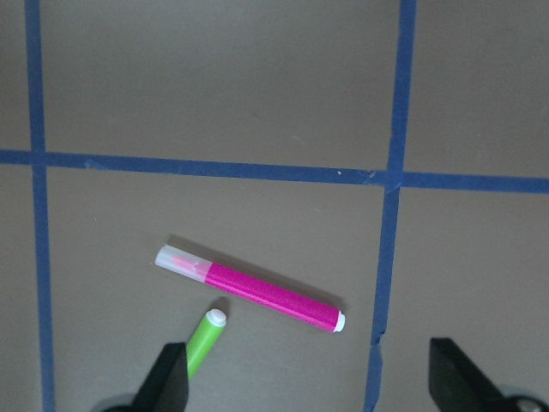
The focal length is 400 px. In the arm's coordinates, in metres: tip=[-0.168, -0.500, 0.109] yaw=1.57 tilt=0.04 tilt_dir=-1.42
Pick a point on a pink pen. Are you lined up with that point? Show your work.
Pink pen: pixel (321, 315)
Spot straight below the gripper: (301, 276)
Offset right in the image ≈ 0.012 m
Offset up in the image ≈ -0.023 m
Image right, in the arm's axes = (cos(yaw), sin(yaw)) = (cos(1.57), sin(1.57)) = (0.001, 1.000)
Image up, in the arm's axes = (-sin(yaw), cos(yaw)) = (-1.000, 0.001)
Move = offset right × image right + offset up × image up = 0.012 × (0.001, 1.000) + (-0.023) × (-1.000, 0.001) = (0.023, 0.012) m
Target = tip + move = (-0.168, -0.500) + (0.023, 0.012) = (-0.145, -0.488) m
Distance to move = √(0.023² + 0.012²) = 0.026 m
Lined up (within 0.02 m)? 0.026 ≥ 0.02, so no
